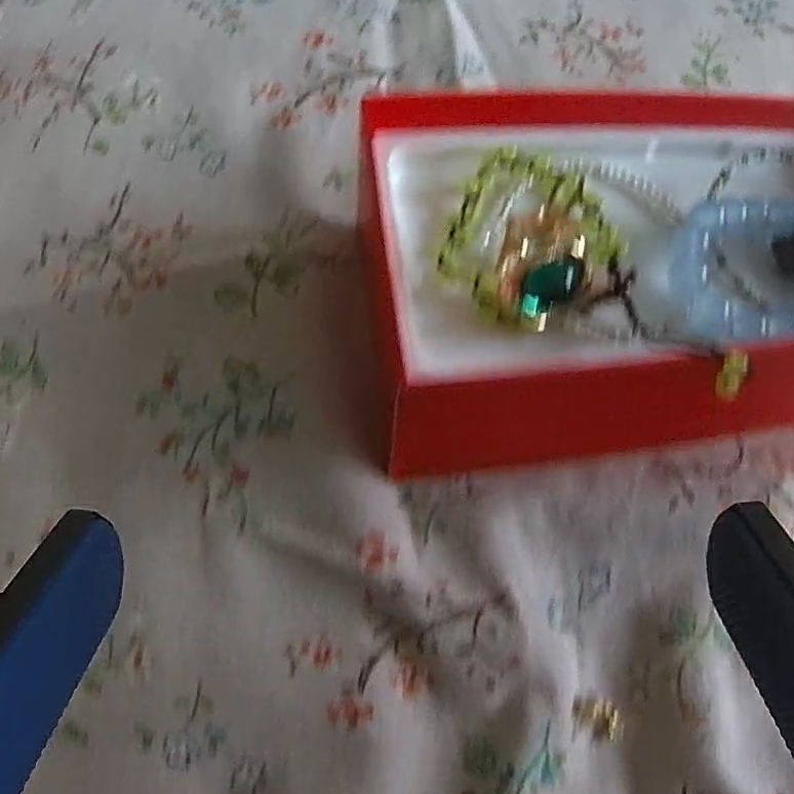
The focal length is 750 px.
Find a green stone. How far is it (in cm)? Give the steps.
Pixel: (552, 282)
Endpoints: (520, 299), (583, 270)
Size in the image = √((583 − 520)² + (299 − 270)²) = 69 px
True size ≈ 1.7 cm
Distance = focal length × true size ÷ size in the image = 750 × 1.7 ÷ 69 = 18.5 cm
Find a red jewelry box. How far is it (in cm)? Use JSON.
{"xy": [643, 398], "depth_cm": 17.9}
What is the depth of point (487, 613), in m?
0.182
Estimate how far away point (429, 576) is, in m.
0.187
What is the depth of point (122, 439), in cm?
20.1
